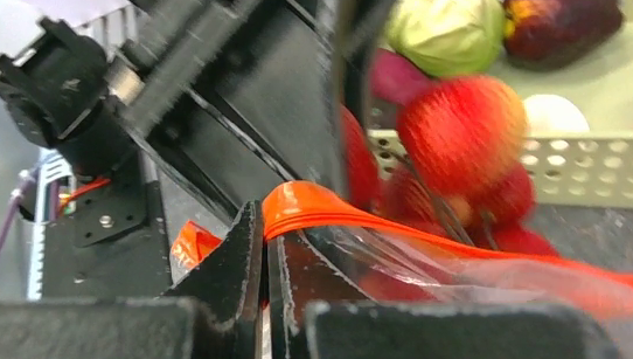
(1) Point [271, 229] — depth, in cm? Number only.
Solution: 11.7
(2) What's the distance to point [243, 306] from the camera position, in cm? Number only.
Solution: 7.5
(3) Estimate how far point [103, 213] lies from point [243, 306] in the physical scene. Measure in cm. Number only.
Solution: 41.0
